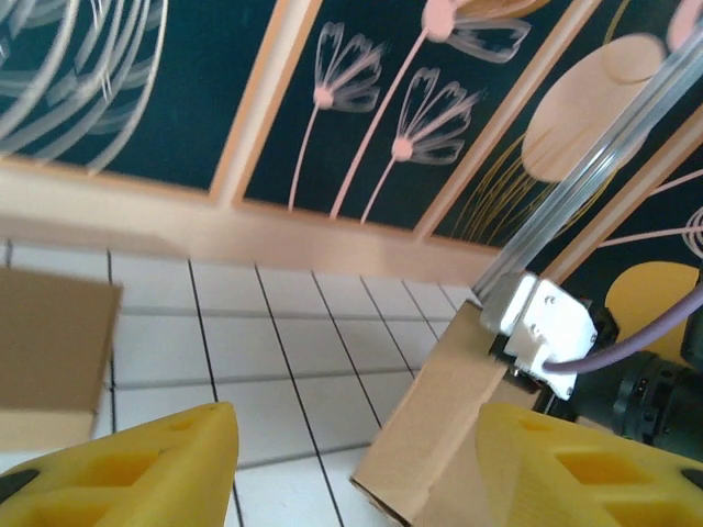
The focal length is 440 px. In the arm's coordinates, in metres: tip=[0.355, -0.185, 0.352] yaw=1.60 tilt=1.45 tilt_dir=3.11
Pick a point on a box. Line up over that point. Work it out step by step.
Box: pixel (57, 318)
Going straight down, the gripper lands: below the picture
Gap right in the picture ~ -0.156 m
Gap up in the picture ~ 0.242 m
Picture right, in the arm's axes = (cos(yaw), sin(yaw)) = (cos(1.60), sin(1.60)) = (-0.029, 1.000)
Picture up, in the arm's axes = (-sin(yaw), cos(yaw)) = (-1.000, -0.029)
Move = gap right * picture right + gap up * picture up = -0.156 * (-0.029, 1.000) + 0.242 * (-1.000, -0.029) = (-0.237, -0.163) m
Target = tip + move = (0.355, -0.185) + (-0.237, -0.163) = (0.118, -0.348) m
Length of the move = sqrt((-0.237)**2 + (-0.163)**2) = 0.288 m
Lined up to begin with (within 0.02 m)? 0.288 >= 0.02, so no
